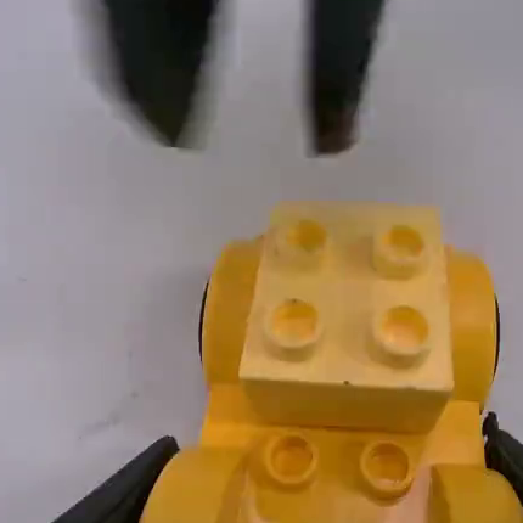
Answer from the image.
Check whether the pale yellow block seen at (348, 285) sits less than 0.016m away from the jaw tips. no
